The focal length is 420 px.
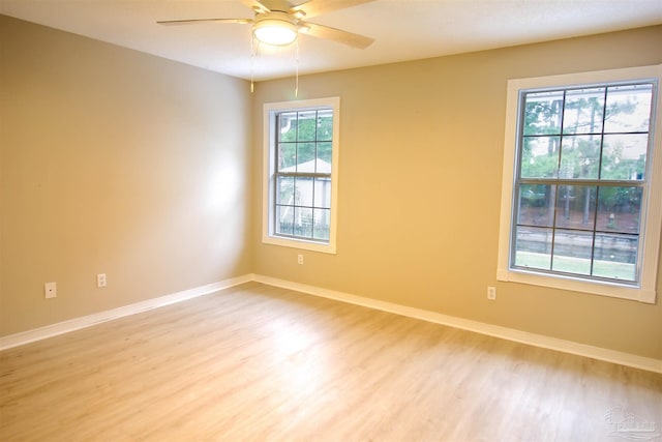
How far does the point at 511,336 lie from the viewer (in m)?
3.54

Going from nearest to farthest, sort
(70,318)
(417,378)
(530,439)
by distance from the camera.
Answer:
(530,439) → (417,378) → (70,318)

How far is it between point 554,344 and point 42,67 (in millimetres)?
4545

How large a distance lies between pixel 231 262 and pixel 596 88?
3952mm

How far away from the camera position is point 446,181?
3801 mm

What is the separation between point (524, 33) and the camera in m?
3.09

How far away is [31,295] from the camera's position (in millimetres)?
3275

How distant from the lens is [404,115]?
4.00m

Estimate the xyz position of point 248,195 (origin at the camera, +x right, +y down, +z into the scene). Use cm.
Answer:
(-101, -32, 515)

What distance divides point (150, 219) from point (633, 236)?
410 centimetres

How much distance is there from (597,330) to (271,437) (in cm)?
256

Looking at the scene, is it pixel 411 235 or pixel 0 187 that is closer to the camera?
pixel 0 187

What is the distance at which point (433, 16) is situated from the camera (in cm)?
278

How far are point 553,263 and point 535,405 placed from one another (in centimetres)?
131

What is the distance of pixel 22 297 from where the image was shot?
3223 mm

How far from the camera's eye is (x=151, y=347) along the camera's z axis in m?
3.24

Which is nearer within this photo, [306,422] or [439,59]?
[306,422]

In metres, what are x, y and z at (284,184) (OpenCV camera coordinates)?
(-0.56, -0.44, 5.08)

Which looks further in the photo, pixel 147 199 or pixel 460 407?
pixel 147 199

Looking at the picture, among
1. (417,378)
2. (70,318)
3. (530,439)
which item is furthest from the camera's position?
(70,318)

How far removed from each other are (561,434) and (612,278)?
4.83ft

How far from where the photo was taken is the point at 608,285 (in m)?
3.14

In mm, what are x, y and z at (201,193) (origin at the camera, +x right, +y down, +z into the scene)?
(-1403, -302, 4543)
